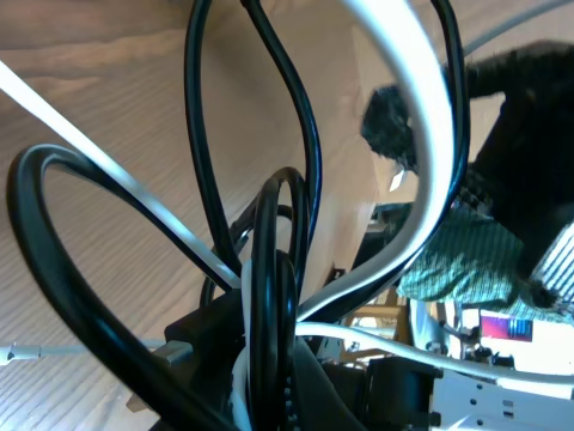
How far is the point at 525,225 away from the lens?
151mm

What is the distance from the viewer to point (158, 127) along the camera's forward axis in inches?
11.64

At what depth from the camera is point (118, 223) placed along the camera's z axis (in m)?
0.26

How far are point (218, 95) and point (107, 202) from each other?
16.7 cm

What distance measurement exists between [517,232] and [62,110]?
9.59 inches

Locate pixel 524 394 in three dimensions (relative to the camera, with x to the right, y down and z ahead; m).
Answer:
(0.233, 0.176, 0.396)

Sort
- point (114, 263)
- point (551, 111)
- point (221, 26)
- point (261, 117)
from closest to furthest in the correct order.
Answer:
1. point (551, 111)
2. point (114, 263)
3. point (221, 26)
4. point (261, 117)

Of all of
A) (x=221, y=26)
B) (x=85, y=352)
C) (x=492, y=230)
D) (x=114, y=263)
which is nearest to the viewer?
(x=492, y=230)

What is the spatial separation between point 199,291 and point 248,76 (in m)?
0.24

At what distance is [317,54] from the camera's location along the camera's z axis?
61.2cm

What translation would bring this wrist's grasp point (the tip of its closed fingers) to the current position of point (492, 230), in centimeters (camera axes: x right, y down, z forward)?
(9.0, -2.8, 6.8)

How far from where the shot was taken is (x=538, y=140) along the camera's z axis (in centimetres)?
14.4

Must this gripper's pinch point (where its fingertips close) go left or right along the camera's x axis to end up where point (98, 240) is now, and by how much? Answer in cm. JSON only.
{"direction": "left", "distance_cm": 11.5}

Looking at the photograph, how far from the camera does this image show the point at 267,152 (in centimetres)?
45.5

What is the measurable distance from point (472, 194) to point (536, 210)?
0.071ft

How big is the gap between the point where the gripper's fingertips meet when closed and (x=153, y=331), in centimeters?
22.0

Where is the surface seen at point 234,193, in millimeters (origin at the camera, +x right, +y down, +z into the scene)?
(-53, -22, 392)

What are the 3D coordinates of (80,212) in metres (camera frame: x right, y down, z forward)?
(-0.129, -0.002, 0.234)

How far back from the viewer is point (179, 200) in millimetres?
317

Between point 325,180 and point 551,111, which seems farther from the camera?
point 325,180

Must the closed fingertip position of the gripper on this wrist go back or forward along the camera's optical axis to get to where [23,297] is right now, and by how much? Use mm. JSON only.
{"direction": "forward", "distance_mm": 106}

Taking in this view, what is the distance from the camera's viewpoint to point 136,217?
0.27 m

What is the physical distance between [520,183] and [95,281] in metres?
0.24

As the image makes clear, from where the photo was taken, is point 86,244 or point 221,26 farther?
point 221,26

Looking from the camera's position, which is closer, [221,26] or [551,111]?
[551,111]

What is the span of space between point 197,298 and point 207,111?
16.9cm

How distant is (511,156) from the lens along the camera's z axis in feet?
0.48
